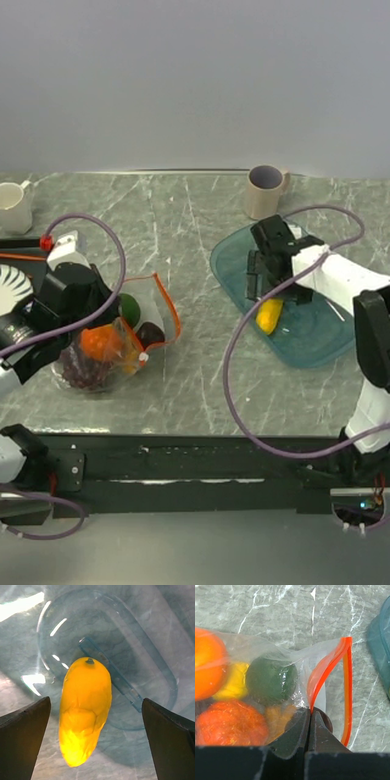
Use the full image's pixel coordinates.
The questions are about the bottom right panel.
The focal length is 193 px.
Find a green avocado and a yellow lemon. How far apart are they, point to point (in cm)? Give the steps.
Green avocado: pixel (270, 678), depth ≈ 26.0 cm
Yellow lemon: pixel (233, 682), depth ≈ 24.8 cm
Difference across the image ≈ 4.6 cm
Depth difference = 26.0 − 24.8 = 1.2 cm
Distance = √(difference across the image² + depth difference²) = √(4.6² + 1.2²) = 4.8 cm
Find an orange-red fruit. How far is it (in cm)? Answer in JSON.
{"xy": [230, 722], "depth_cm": 21.5}
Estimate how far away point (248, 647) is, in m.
0.30
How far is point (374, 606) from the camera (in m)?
0.44
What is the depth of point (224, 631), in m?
0.30
